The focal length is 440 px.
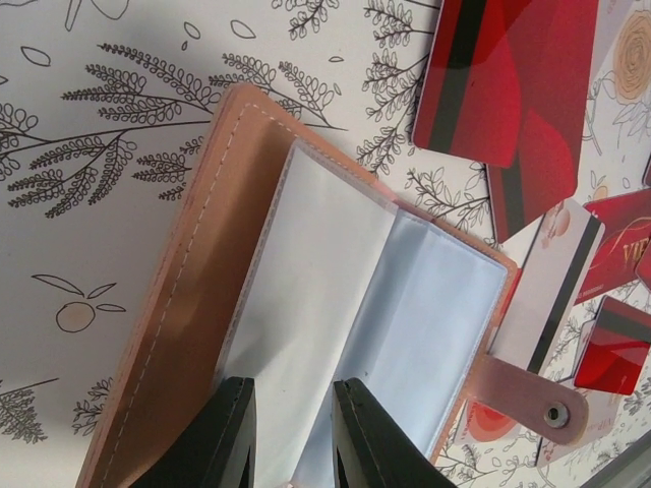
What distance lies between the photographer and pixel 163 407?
0.354ft

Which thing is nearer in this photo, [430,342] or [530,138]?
[430,342]

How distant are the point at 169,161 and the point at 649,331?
322 mm

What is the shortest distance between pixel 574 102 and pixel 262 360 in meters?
0.169

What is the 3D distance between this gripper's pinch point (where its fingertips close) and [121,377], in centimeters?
4.8

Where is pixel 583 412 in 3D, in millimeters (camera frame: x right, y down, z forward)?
(93, 61, 167)

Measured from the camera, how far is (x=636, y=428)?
33.6 centimetres

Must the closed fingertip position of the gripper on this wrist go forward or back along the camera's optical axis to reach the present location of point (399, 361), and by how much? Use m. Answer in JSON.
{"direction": "forward", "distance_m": 0.057}

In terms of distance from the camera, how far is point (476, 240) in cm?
17.9

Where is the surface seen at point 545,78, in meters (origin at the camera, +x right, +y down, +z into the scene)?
(0.084, -0.063, 0.174)

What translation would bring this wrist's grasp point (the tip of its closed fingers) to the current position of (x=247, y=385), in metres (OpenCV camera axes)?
(-0.009, -0.005, -0.007)

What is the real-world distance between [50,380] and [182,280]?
0.131ft

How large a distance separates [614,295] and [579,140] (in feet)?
0.367

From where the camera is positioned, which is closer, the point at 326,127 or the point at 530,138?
the point at 326,127

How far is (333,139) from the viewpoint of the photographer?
13.1 centimetres

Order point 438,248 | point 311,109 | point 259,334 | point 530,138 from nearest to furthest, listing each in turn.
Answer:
1. point 259,334
2. point 311,109
3. point 438,248
4. point 530,138

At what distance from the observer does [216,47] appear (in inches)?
4.15

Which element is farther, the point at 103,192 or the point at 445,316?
the point at 445,316

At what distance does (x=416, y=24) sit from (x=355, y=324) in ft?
0.313

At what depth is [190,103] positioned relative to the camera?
0.345 ft

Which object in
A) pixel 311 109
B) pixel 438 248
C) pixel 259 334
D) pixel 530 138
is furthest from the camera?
pixel 530 138

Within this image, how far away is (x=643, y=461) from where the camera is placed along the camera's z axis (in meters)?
0.359

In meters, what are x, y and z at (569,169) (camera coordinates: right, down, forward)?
(0.105, -0.032, 0.199)

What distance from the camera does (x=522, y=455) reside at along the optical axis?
24.8 centimetres

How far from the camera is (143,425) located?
0.106 m

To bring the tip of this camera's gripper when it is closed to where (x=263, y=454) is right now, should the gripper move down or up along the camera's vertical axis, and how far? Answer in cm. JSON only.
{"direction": "down", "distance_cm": 2.3}

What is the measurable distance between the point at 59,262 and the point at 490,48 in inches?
5.89
